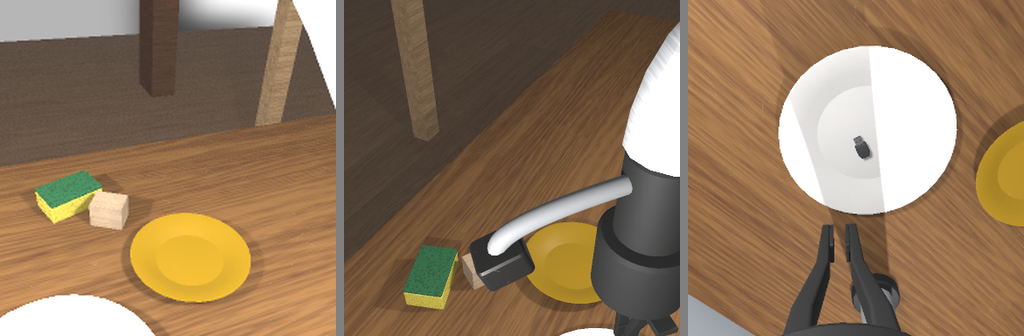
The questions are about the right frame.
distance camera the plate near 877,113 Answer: 42.4 centimetres
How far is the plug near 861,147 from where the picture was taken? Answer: 43.6 centimetres
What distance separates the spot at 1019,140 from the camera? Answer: 45.5 centimetres
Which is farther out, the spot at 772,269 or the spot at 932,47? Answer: the spot at 772,269
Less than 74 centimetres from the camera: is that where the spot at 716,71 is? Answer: yes
